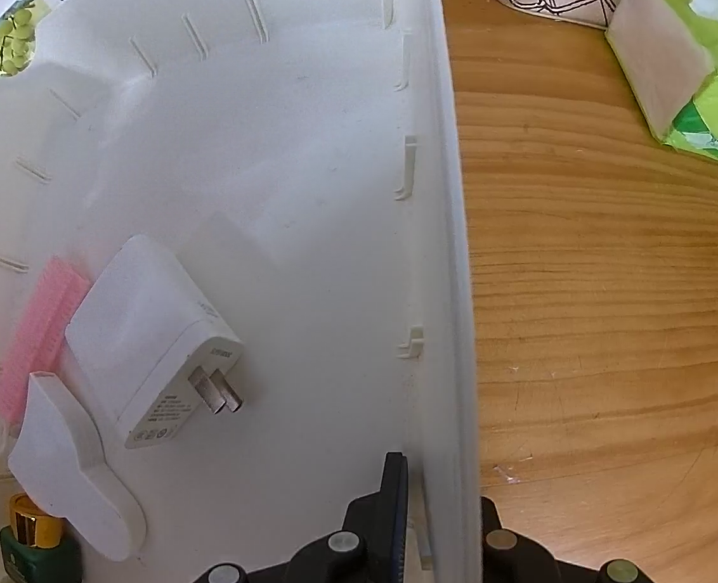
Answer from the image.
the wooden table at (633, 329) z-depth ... 5.8 inches
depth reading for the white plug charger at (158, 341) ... 4.3 inches
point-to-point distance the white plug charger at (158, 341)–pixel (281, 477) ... 2.5 inches
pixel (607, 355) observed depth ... 5.7 inches
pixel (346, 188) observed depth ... 5.5 inches
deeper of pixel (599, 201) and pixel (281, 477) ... pixel (599, 201)
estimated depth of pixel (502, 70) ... 7.6 inches
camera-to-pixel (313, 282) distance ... 5.4 inches
